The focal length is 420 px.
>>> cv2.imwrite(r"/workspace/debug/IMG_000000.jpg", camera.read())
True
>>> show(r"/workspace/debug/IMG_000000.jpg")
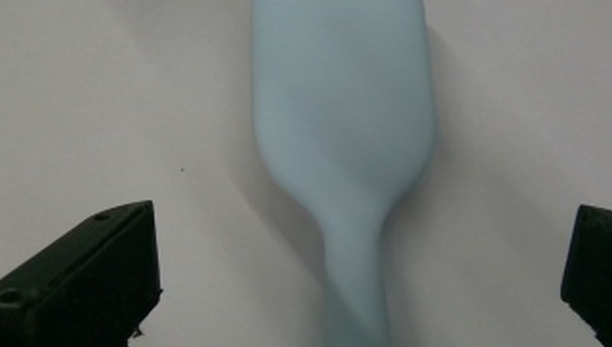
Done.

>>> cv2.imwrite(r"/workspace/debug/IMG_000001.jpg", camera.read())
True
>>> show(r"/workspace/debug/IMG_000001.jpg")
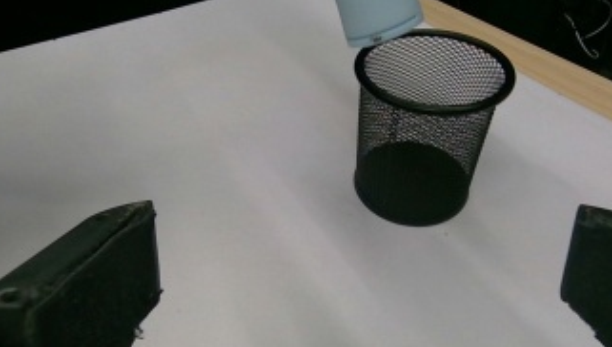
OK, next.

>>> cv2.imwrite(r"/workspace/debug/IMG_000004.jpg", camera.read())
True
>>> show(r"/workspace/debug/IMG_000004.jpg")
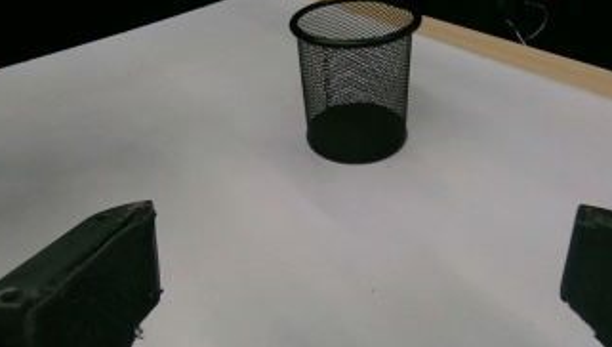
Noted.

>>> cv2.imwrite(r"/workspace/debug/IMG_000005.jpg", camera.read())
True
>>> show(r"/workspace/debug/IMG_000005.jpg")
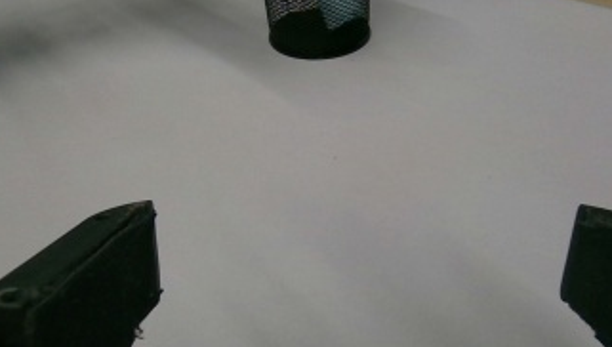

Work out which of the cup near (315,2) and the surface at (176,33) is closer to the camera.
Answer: The cup near (315,2)
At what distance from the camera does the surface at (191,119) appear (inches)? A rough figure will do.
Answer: 11in
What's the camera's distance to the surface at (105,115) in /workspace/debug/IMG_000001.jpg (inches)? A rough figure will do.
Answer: 15in
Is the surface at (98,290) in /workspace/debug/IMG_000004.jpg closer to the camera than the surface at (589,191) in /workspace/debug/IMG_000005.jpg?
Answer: Yes
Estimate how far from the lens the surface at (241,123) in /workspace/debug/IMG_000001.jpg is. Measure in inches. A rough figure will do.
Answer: 14in
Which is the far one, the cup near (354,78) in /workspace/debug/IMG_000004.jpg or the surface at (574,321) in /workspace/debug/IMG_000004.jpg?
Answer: The cup near (354,78) in /workspace/debug/IMG_000004.jpg
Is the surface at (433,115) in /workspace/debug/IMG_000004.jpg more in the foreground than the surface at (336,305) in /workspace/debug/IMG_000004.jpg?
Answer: No
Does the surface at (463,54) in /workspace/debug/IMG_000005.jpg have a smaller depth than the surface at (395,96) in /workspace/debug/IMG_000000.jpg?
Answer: No
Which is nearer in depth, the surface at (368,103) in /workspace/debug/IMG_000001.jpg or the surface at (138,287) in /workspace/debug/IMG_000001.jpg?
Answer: The surface at (138,287) in /workspace/debug/IMG_000001.jpg
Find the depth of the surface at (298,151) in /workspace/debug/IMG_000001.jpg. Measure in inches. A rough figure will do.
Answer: 13in
